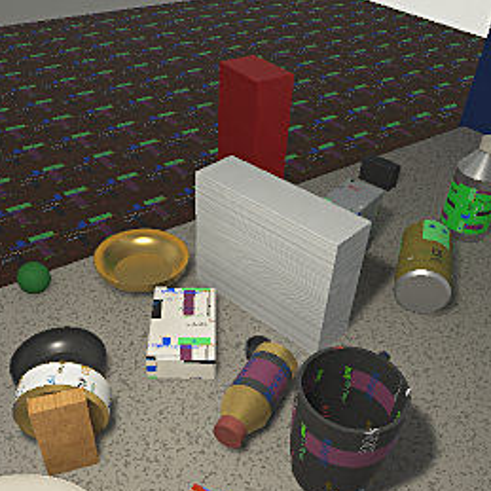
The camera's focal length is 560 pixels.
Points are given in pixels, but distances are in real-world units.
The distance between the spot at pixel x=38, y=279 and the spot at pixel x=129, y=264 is 12 cm.
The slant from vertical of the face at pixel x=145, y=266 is 90°.
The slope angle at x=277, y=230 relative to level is 90°.
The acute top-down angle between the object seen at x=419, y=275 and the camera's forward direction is 14°.
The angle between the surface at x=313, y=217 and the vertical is 90°.
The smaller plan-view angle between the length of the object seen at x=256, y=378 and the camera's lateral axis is 63°.
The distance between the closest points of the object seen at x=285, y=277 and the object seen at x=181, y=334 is 2 cm.
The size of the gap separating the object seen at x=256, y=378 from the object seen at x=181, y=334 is 3 cm.
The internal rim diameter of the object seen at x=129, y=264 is 12 cm.
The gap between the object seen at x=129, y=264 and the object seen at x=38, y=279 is 5 cm.
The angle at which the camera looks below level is 36°.
